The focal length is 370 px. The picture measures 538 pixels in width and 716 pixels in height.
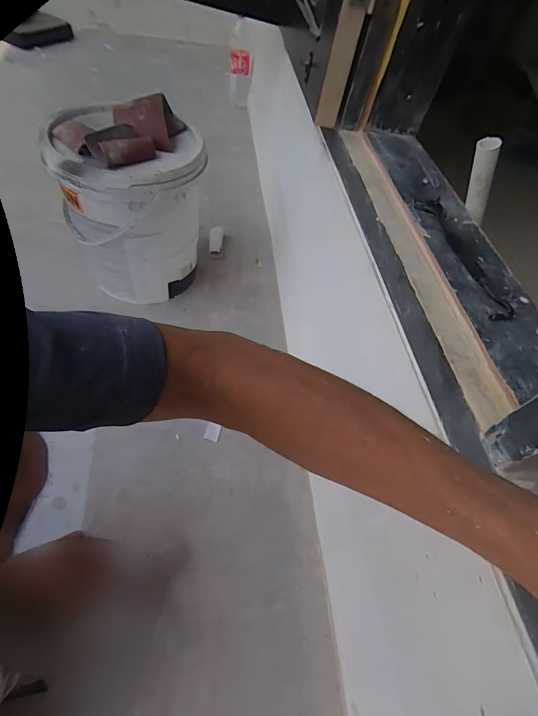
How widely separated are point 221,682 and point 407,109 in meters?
0.940

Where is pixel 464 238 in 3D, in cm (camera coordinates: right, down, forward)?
(24.0, -14.7, 45.2)

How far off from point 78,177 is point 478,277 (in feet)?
2.095

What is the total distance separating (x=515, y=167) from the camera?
1544 mm

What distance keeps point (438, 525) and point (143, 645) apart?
57.3cm

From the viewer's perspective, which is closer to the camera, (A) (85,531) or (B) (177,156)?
(A) (85,531)

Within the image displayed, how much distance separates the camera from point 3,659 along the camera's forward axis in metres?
0.503

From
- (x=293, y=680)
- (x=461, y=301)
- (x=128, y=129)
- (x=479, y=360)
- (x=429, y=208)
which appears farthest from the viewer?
(x=128, y=129)

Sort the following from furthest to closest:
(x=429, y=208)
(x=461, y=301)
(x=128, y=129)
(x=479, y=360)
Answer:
1. (x=128, y=129)
2. (x=429, y=208)
3. (x=461, y=301)
4. (x=479, y=360)

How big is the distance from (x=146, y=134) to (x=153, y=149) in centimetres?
2.9

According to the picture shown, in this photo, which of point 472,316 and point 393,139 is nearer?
point 472,316

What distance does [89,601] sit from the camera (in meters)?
0.568

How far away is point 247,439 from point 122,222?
48.7 cm

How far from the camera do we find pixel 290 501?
67.1 centimetres

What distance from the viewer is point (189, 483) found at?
2.230 ft

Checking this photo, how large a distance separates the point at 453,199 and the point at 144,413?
507 mm

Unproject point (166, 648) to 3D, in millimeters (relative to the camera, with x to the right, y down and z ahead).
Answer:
(-157, 447, 563)

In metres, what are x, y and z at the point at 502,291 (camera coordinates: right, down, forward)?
(0.259, -0.074, 0.408)

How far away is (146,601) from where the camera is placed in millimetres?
588

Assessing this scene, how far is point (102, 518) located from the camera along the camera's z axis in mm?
624

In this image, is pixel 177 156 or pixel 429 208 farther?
pixel 177 156

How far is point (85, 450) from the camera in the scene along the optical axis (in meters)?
0.665

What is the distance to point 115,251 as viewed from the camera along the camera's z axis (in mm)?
767
